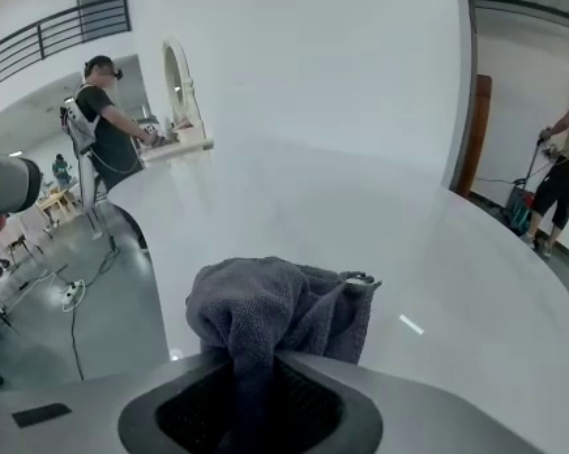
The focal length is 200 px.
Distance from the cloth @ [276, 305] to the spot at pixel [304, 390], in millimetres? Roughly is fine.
43 millimetres.
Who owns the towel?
The photo can't show who owns the towel.
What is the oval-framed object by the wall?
A mirror
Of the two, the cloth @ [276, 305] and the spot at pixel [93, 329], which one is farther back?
The spot at pixel [93, 329].
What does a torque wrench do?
A torque wrench tightens a bolt or nut to a chosen torque.
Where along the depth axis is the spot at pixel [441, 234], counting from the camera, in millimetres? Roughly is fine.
223 millimetres.
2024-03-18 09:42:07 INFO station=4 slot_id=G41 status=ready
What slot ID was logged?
The logged slot ID is G41.
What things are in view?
In view are a dark towel, a white table, a mirror, a black railing, cables on the floor and some people.
